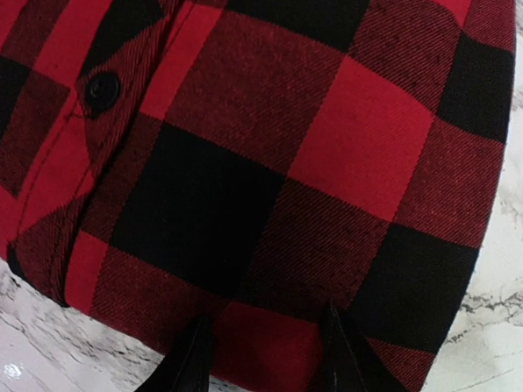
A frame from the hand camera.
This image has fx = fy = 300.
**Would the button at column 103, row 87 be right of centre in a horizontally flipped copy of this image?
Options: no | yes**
yes

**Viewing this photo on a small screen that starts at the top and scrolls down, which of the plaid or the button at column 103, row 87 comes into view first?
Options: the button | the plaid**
the button

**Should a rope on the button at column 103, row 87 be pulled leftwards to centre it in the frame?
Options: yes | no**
no

